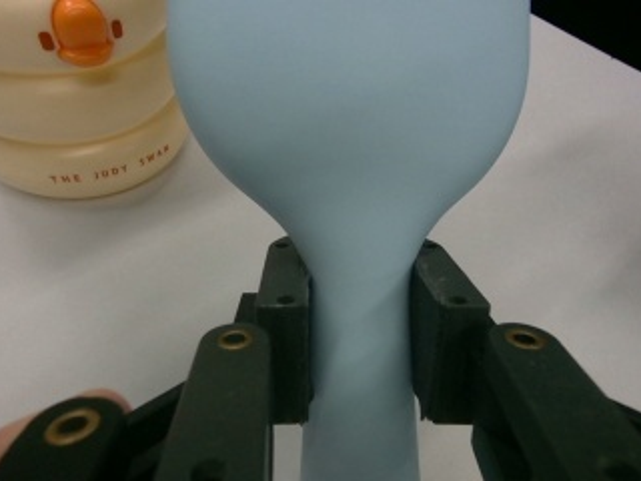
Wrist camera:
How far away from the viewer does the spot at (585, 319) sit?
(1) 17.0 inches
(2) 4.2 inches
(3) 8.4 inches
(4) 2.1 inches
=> 3
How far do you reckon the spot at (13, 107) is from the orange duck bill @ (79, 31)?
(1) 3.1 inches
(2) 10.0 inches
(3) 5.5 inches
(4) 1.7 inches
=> 4
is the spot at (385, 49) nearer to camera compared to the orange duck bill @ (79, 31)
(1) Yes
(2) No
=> 1
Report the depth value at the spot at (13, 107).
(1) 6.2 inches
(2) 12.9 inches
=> 1
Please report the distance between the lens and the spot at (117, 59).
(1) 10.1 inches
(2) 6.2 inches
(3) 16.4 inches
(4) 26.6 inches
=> 2
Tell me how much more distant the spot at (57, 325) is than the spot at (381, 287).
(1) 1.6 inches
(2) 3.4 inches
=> 2
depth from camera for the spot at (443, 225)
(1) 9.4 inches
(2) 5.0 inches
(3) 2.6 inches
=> 1
